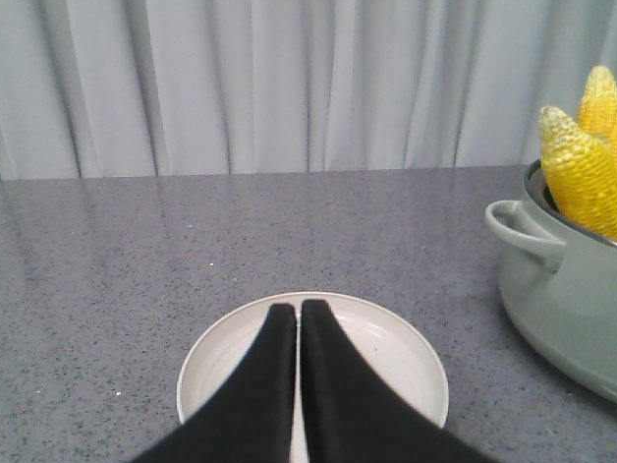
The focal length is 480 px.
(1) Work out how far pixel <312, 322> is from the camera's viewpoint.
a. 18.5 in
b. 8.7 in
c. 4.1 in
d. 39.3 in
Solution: c
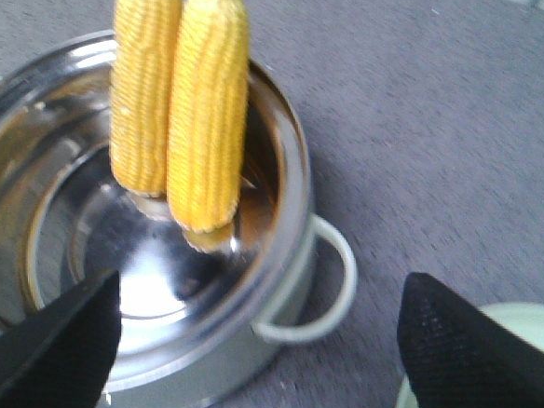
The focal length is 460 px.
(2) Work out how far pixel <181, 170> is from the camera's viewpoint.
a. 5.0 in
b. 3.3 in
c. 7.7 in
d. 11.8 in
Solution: d
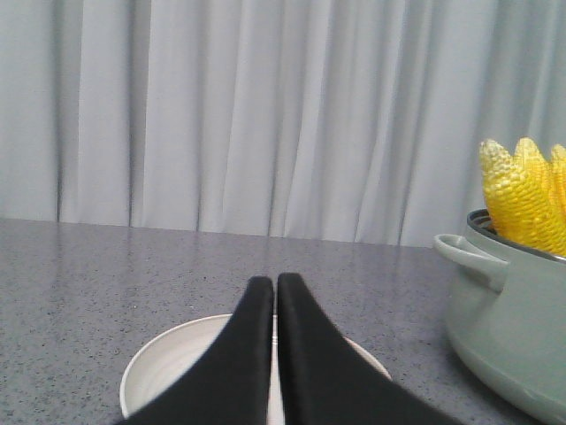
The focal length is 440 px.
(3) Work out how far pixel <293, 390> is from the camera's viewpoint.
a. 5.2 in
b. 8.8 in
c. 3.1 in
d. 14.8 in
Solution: c
